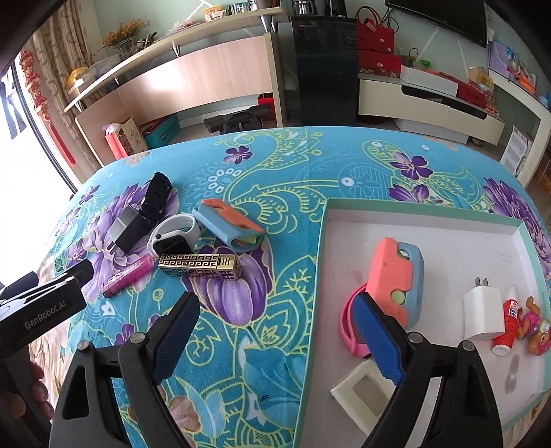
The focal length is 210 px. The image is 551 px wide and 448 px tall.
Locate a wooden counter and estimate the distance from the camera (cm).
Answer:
(193, 76), 98.2 cm

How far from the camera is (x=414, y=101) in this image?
2.772 feet

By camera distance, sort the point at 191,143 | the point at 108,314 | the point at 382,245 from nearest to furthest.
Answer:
1. the point at 382,245
2. the point at 108,314
3. the point at 191,143

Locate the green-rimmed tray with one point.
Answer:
[423,213]

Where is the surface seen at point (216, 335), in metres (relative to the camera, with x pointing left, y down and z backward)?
(0.048, 0.081, -0.156)

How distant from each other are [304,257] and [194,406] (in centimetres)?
16.2

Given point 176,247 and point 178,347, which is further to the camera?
point 176,247

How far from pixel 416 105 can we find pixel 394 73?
0.255 m

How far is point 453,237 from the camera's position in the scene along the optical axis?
0.168 metres

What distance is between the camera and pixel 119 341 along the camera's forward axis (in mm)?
151

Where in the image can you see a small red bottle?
(507, 324)

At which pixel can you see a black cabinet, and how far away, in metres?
[323,69], 0.808 metres

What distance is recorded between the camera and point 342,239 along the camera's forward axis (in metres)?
0.189

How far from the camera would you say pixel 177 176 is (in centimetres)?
29.0

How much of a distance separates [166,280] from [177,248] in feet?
0.114

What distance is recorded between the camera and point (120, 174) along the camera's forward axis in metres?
0.341

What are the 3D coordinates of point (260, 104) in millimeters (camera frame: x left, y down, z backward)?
(91, -840, -1154)

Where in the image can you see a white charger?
(482,311)

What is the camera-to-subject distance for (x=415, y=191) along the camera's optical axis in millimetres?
212

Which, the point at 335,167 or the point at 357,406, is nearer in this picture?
the point at 357,406

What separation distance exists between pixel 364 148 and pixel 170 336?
30.6 centimetres

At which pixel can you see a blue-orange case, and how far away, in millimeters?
[229, 224], 184 millimeters

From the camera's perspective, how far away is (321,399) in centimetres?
11.4
